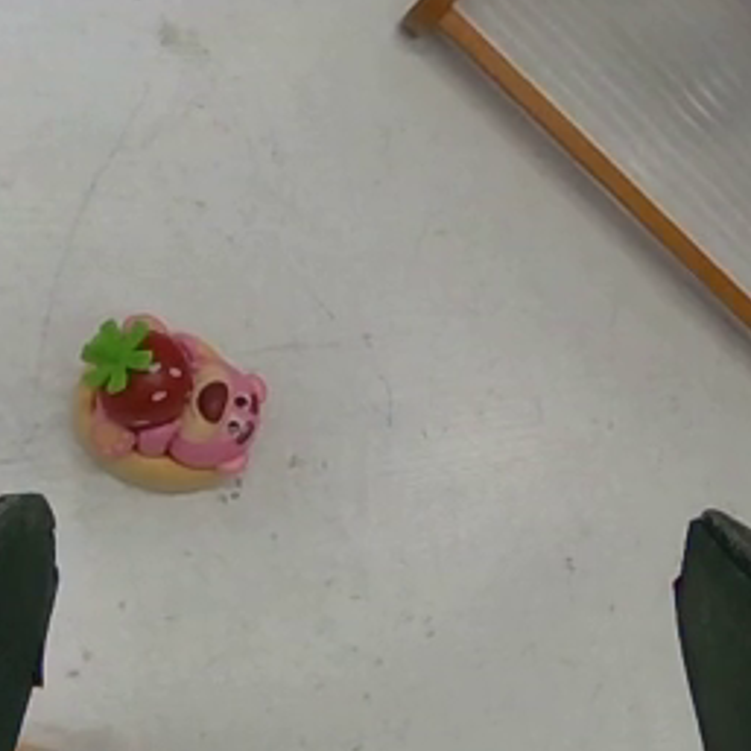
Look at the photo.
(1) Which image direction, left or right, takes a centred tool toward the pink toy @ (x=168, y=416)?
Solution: left
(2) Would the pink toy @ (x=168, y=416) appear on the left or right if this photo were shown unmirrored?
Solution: left
